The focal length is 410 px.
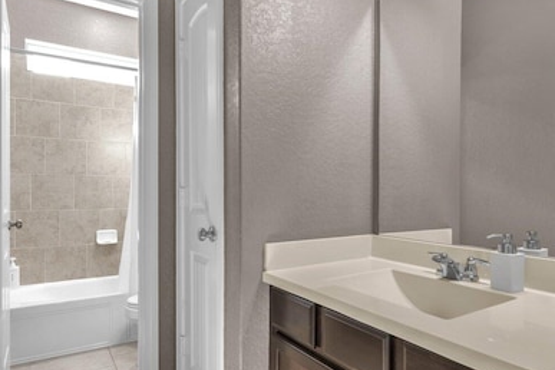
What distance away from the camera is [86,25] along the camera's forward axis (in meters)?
3.34

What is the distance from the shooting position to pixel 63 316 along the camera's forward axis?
9.21 feet

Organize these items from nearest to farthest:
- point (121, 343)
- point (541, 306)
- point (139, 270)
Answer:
point (541, 306) → point (139, 270) → point (121, 343)

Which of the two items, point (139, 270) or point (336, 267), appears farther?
point (139, 270)

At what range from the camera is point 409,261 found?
5.11 feet

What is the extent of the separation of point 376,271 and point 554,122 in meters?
0.73

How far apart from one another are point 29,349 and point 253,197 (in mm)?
2181

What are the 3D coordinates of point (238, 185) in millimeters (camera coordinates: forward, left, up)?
(1480, 132, -5)

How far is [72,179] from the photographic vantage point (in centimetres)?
368

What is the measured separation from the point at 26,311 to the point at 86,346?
46cm

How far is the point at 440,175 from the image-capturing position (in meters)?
1.51

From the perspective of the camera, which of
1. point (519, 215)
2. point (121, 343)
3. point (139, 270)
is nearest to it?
point (519, 215)

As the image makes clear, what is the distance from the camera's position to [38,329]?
8.98 feet

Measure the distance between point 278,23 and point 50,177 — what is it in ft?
9.31

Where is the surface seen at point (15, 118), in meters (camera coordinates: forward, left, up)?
(3.47, 2.09, 0.53)

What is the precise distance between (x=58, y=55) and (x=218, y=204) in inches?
93.1

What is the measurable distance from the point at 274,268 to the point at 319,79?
0.76 m

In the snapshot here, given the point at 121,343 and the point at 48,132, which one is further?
the point at 48,132

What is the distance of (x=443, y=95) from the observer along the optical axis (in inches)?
59.2

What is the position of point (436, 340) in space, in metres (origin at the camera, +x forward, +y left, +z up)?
(0.81, -0.33, -0.32)

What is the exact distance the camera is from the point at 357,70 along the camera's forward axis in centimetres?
175

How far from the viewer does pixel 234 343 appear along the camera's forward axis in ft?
4.99

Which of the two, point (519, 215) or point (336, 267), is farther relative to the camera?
point (336, 267)
